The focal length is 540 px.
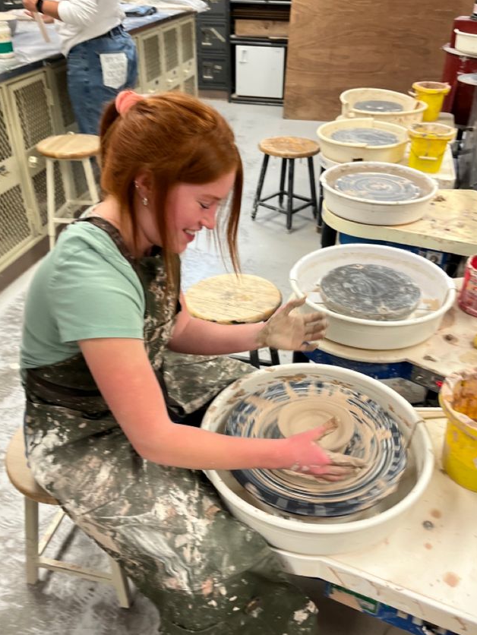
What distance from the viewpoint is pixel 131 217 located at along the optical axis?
3.42 ft

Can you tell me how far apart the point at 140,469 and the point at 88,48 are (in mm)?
2861

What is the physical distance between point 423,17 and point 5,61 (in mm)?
3899

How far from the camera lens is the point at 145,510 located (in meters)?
1.05

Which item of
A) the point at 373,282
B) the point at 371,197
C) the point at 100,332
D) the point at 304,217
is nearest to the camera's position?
the point at 100,332

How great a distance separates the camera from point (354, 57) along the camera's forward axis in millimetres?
5403

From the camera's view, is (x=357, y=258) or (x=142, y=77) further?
(x=142, y=77)

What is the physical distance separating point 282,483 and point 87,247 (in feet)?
1.91

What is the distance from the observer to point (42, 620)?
4.90 feet

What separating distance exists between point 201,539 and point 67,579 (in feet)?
2.71

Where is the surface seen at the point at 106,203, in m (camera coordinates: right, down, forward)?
(-0.26, -0.23, 1.10)

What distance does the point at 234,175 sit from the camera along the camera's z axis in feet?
3.53

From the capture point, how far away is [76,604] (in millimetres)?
1531

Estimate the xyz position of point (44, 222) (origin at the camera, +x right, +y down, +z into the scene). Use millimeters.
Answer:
(-1209, -592, 3417)

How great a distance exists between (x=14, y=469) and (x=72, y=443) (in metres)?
0.23

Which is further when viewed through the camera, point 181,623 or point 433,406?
point 433,406

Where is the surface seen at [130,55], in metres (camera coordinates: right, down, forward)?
(-0.66, -1.61, 3.39)

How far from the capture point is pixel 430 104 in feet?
9.59

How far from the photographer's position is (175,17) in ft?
16.3

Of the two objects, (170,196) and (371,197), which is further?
(371,197)

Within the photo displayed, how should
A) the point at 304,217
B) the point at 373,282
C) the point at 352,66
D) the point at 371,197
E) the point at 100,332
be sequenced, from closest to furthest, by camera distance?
the point at 100,332 < the point at 373,282 < the point at 371,197 < the point at 304,217 < the point at 352,66

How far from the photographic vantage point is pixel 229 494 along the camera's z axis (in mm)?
1009

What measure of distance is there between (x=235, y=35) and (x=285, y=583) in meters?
6.23
